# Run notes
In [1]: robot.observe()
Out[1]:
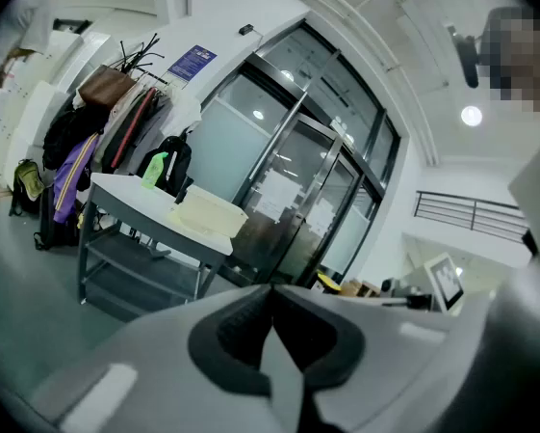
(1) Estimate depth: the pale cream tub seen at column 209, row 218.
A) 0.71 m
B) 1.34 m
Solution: A
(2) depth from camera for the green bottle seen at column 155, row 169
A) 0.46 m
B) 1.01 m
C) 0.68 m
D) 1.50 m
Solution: C
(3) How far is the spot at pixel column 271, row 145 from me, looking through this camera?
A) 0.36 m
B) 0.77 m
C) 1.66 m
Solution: C
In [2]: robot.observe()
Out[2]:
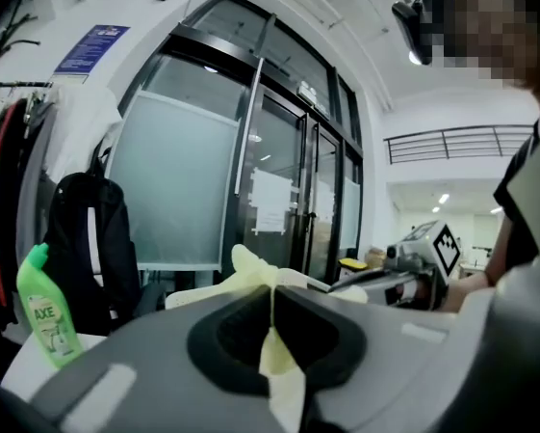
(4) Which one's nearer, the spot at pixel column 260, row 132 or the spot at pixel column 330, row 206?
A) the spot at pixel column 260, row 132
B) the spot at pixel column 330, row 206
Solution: A
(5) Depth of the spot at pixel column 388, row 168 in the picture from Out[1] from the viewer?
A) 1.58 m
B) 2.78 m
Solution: B
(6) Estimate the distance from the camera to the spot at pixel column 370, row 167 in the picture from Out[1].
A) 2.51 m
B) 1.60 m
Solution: A
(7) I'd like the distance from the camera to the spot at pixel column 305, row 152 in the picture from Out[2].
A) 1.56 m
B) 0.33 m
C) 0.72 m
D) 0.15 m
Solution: A
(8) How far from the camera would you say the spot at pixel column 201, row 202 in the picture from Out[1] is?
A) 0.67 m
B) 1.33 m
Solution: A
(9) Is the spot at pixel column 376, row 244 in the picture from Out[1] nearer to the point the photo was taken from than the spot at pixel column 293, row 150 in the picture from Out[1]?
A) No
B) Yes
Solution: A
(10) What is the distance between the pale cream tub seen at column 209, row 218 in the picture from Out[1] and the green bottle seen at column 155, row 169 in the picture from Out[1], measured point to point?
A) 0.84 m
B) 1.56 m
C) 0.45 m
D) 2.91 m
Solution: C
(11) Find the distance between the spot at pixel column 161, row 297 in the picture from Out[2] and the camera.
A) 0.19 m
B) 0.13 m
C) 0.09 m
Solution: A
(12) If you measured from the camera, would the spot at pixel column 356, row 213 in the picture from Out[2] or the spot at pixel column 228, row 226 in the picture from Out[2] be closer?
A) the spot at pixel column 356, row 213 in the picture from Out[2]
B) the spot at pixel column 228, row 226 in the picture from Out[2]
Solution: B
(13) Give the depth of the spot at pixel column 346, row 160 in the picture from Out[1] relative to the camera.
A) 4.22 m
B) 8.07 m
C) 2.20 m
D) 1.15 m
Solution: C
